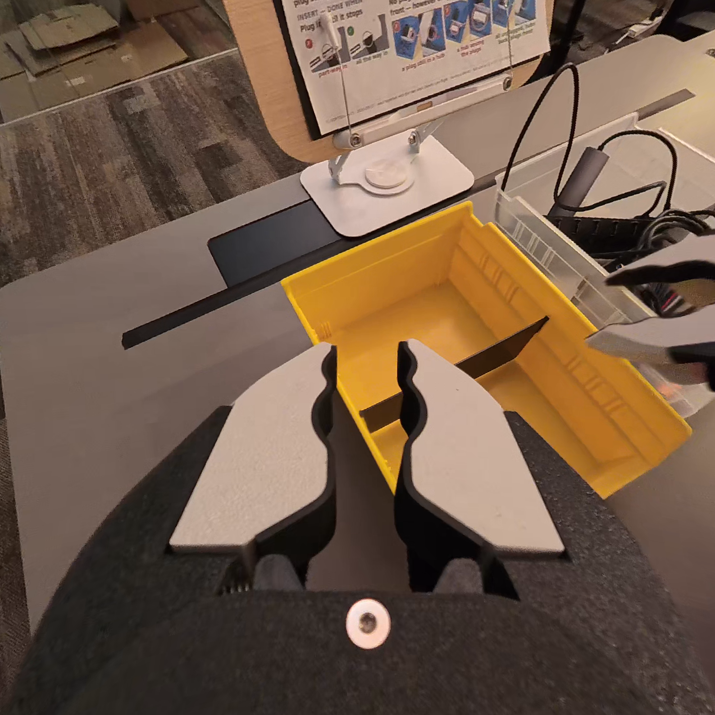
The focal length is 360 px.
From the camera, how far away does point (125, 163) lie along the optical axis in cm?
182.7

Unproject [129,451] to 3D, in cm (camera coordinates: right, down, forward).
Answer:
(-23.4, 9.8, 38.0)

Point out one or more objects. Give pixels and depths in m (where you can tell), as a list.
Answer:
- yellow bin (491,358): 0.353 m
- counter (126,358): 0.434 m
- clear bin (543,241)

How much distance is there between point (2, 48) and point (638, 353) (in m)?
3.863

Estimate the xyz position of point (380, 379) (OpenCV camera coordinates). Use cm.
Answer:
(2.6, 2.5, 39.7)

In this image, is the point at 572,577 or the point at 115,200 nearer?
the point at 572,577

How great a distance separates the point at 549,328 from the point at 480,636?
1.110 ft

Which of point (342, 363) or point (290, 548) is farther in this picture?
point (342, 363)

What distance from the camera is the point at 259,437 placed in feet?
0.277

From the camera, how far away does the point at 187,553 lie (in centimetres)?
6.1

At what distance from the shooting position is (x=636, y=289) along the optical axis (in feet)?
1.158

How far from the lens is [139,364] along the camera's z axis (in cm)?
42.9

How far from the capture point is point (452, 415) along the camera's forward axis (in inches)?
3.58

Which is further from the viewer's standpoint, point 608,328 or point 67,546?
point 67,546

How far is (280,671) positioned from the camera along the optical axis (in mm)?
44

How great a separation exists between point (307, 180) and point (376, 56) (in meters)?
0.223

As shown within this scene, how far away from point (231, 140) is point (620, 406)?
6.843 feet

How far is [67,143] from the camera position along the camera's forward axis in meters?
1.943
